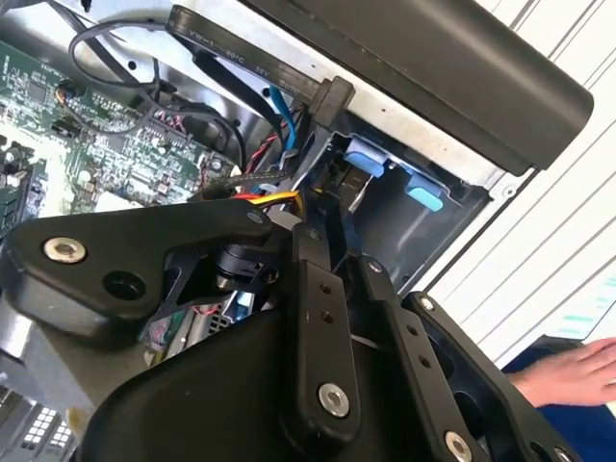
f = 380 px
The camera is separated from pixel 302,85 by 11.3cm.
The distance between the lens and pixel 404,338 is 8.6cm.
The photo places pixel 143,89 at a depth of 26.4cm.
Pixel 433,390 appears at a camera distance of 7.4cm.
The segment joining pixel 349,64 and pixel 404,338 has a length of 8.8cm.
The z-distance from the camera to pixel 349,64 is 12.4cm.
